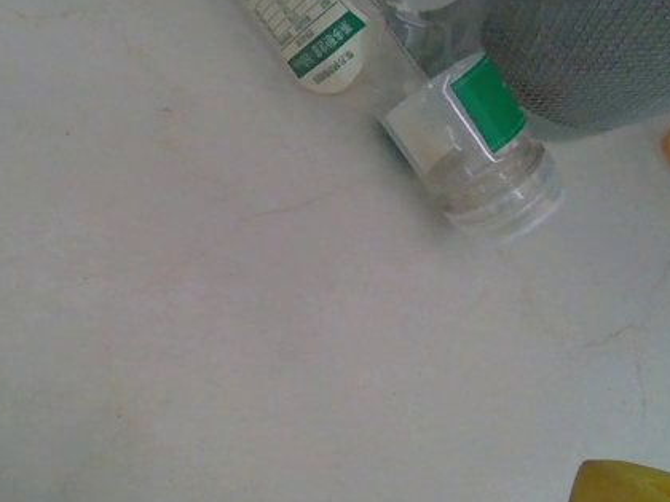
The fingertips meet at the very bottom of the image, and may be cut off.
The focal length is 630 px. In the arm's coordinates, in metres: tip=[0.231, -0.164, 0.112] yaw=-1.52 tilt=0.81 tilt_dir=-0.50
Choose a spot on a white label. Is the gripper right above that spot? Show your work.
White label: at (316, 31)
Where the gripper would land: (103, 451)
Error right in the image ≈ 0.050 m
Error up in the image ≈ 0.124 m
Image right, in the arm's axes = (cos(yaw), sin(yaw)) = (cos(-1.52), sin(-1.52)) = (0.051, -0.999)
Image up, in the arm's axes = (-sin(yaw), cos(yaw)) = (0.999, 0.051)
Move = error right × image right + error up × image up = 0.050 × (0.051, -0.999) + 0.124 × (0.999, 0.051) = (0.126, -0.044) m
Target = tip + move = (0.231, -0.164) + (0.126, -0.044) = (0.357, -0.208) m
Length of the move = √(0.126² + (-0.044)²) = 0.133 m
Lined up (within 0.02 m)? 0.133 ≥ 0.02, so no
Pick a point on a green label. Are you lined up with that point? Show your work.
Green label: at (487, 102)
Where the gripper would land: (103, 451)
Error right in the image ≈ 0.106 m
Error up in the image ≈ 0.106 m
Image right, in the arm's axes = (cos(yaw), sin(yaw)) = (cos(-1.52), sin(-1.52)) = (0.051, -0.999)
Image up, in the arm's axes = (-sin(yaw), cos(yaw)) = (0.999, 0.051)
Move = error right × image right + error up × image up = 0.106 × (0.051, -0.999) + 0.106 × (0.999, 0.051) = (0.111, -0.100) m
Target = tip + move = (0.231, -0.164) + (0.111, -0.100) = (0.342, -0.264) m
Length of the move = √(0.111² + (-0.100)²) = 0.149 m
Lined up (within 0.02 m)? 0.149 ≥ 0.02, so no
